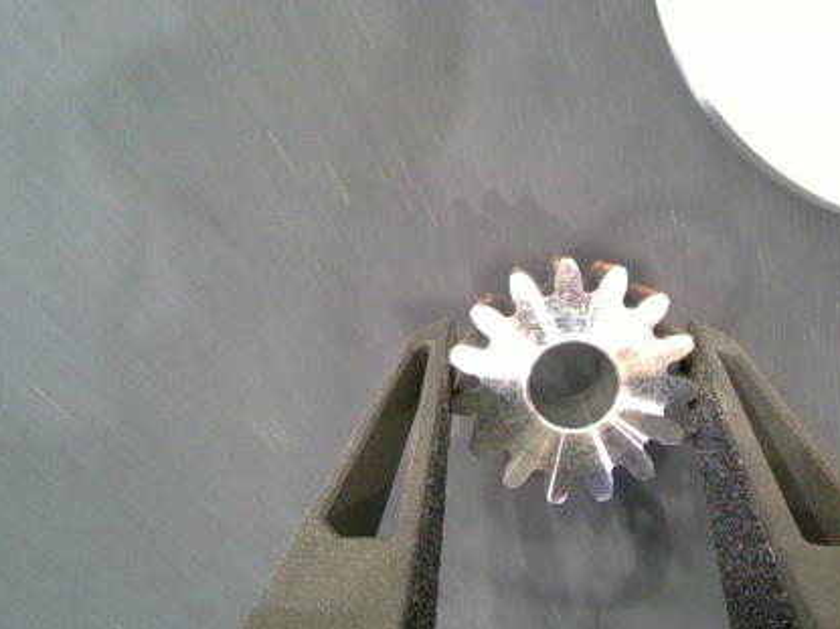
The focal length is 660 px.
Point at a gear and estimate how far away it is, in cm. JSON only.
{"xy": [559, 427], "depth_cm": 12.3}
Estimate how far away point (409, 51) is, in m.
0.153
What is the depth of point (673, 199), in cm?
15.8
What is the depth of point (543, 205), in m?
0.157
